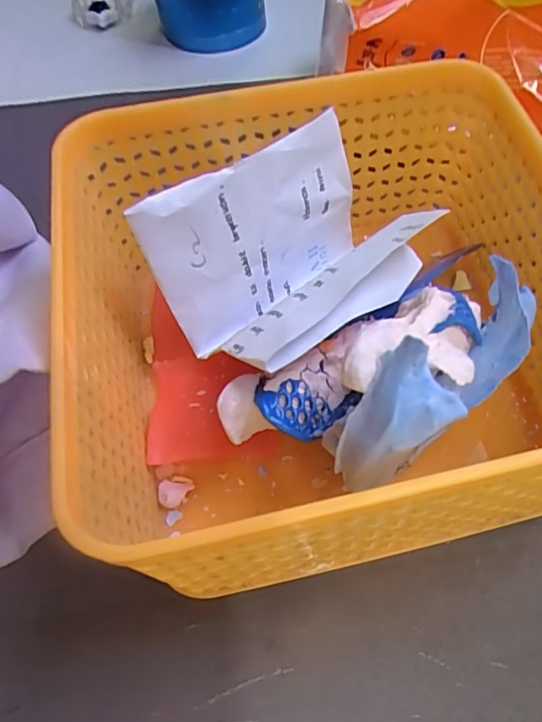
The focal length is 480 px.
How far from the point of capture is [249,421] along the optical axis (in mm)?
131

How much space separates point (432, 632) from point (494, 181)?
14.2cm

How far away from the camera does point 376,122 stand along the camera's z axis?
0.168 meters

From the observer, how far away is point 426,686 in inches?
4.50

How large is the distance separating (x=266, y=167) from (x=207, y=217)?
0.022 m

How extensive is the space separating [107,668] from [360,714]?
0.072 meters

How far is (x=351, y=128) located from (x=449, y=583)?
0.147 metres

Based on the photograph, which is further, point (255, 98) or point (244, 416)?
point (255, 98)

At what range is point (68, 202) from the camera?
149 millimetres

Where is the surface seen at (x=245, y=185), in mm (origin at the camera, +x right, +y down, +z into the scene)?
(-5, -46, 147)

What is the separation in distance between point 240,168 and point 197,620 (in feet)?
0.417

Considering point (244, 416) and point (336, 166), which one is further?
point (336, 166)

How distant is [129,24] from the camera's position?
1.082 feet

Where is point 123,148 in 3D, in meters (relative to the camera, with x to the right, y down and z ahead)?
(-0.041, -0.060, 0.164)

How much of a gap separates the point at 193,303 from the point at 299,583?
0.090 m

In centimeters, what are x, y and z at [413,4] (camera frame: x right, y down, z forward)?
(5.8, -13.3, 20.6)

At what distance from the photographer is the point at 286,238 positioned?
16.3 centimetres

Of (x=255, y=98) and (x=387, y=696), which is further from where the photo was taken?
(x=255, y=98)

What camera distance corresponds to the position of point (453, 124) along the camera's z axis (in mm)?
168

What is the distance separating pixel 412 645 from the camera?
12.1cm

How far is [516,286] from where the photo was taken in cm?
12.3
